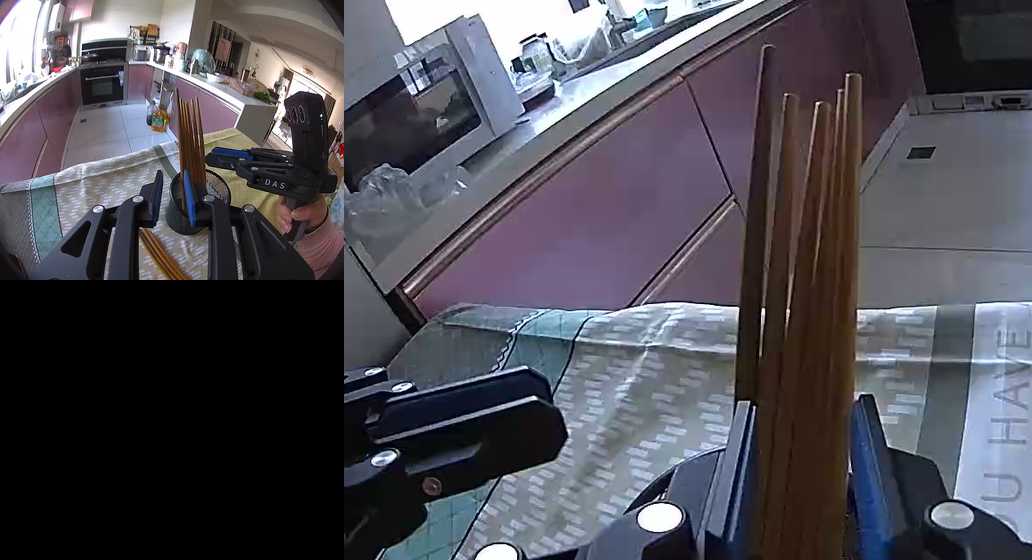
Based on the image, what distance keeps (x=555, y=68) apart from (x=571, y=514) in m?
1.394

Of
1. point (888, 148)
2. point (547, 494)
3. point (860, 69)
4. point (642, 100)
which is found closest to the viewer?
point (547, 494)

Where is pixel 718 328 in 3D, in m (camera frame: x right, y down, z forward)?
(0.020, 0.032, 0.358)

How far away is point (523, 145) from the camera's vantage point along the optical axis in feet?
2.716

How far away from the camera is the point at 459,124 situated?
88.7 cm

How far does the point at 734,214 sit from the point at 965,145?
3.916 feet

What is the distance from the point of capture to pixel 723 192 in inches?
48.72

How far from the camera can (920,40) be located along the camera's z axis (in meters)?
1.976

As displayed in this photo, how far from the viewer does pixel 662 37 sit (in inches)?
60.65

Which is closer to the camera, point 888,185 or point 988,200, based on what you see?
point 988,200

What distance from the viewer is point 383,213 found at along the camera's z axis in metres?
0.665

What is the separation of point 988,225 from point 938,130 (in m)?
0.753

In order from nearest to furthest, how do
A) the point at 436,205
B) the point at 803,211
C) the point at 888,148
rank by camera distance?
the point at 803,211
the point at 436,205
the point at 888,148

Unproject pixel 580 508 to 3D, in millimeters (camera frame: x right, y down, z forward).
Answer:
(-71, 137, 305)

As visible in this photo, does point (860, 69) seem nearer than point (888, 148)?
Yes

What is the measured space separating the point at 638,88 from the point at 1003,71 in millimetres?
1700

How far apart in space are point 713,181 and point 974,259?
2.559 feet

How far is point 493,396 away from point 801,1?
1.657m

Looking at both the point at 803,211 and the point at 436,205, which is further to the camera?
the point at 436,205

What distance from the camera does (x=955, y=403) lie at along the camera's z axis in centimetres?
24.2

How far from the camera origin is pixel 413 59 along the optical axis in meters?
0.803

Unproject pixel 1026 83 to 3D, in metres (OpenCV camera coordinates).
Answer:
(1.372, -0.847, 1.809)

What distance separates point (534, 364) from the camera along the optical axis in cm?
43.9
